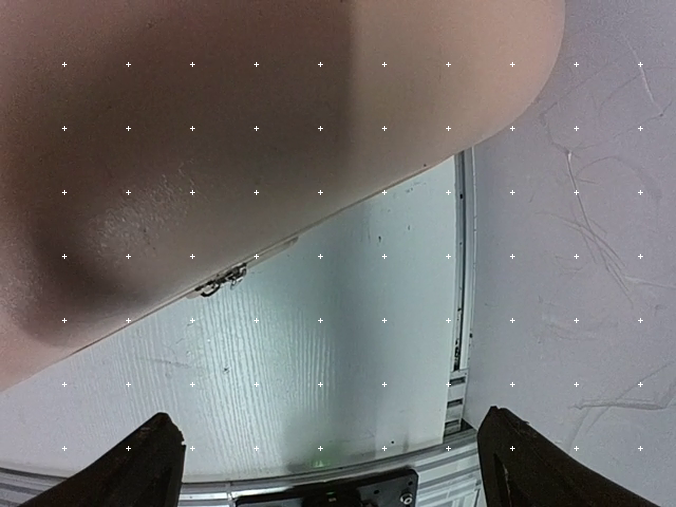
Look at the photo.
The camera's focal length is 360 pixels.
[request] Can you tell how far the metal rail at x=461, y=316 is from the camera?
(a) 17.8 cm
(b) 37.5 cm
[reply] b
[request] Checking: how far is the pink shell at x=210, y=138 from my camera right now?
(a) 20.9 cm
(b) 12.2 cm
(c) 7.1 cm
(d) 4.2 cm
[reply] c
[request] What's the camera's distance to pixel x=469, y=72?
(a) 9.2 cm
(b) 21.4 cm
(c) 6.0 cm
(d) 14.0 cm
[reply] a
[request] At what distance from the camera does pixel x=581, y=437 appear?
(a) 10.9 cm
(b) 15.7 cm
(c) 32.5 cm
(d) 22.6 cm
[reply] d
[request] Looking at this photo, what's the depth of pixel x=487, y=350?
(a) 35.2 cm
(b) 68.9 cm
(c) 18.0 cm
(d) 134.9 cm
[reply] a
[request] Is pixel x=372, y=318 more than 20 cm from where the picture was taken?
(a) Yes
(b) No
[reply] a
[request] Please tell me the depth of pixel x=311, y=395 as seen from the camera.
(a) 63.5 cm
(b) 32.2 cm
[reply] b
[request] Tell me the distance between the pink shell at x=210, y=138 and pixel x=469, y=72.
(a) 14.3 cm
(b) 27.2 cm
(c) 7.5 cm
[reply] c
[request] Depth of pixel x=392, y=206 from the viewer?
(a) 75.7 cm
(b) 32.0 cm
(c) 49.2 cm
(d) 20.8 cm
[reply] b
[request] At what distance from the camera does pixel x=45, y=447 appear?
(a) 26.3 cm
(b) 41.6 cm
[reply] a
